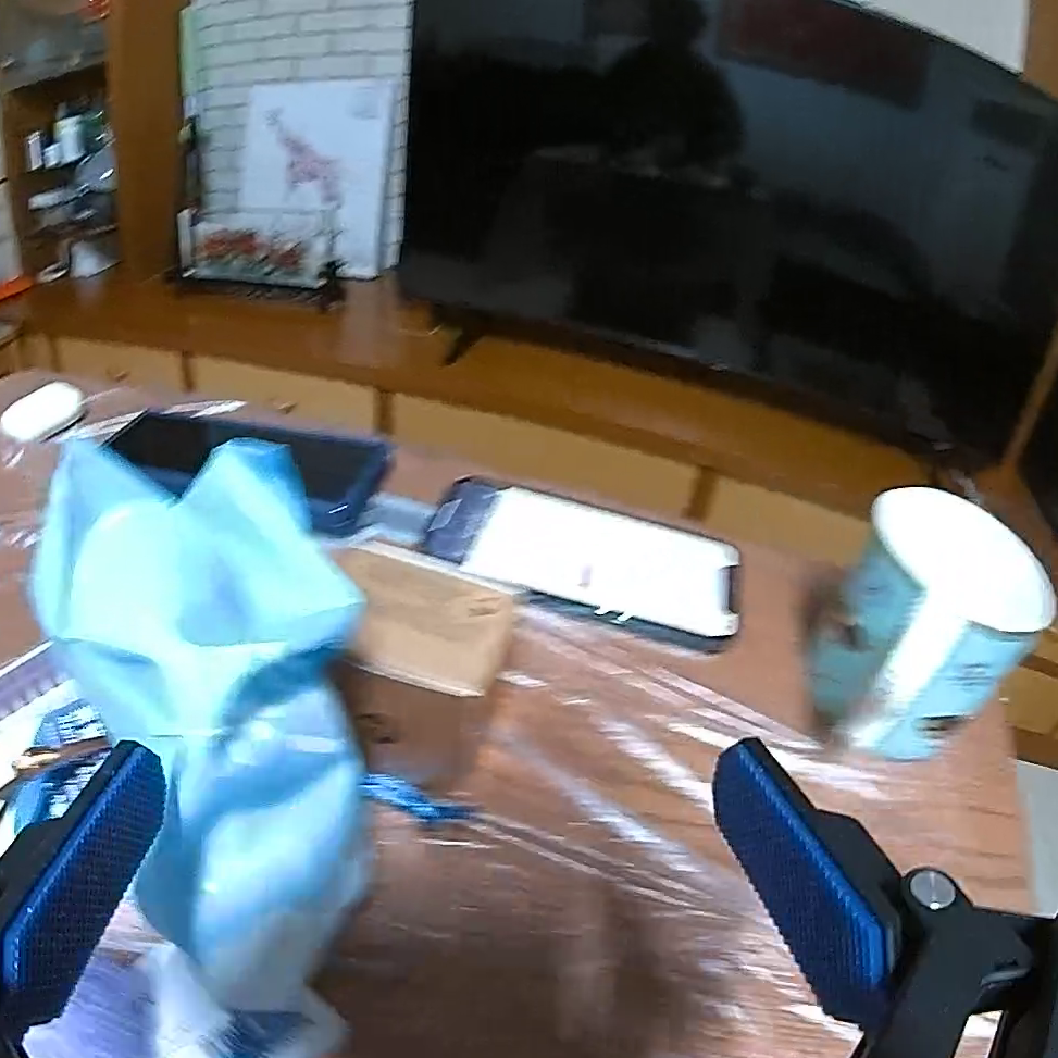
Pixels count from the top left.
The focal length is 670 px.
To carry something from the phone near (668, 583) over to the mug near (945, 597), which direction in the camera image does the arm travel, right or left? Answer in JSON.
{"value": "right"}
If someone pokes the right side of the mug from the camera's perspective, does it slide closer or farther with respect to the phone? Answer in JSON.
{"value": "closer"}
Consider two claims. First: the phone is farther from the lens than the mug. Second: the mug is farther from the lens than the phone. Which one is correct, the first claim or the second claim? Answer in JSON.
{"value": "the first claim"}
Does the phone fail to be farther from the camera than the mug? Answer in JSON.
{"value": "no"}
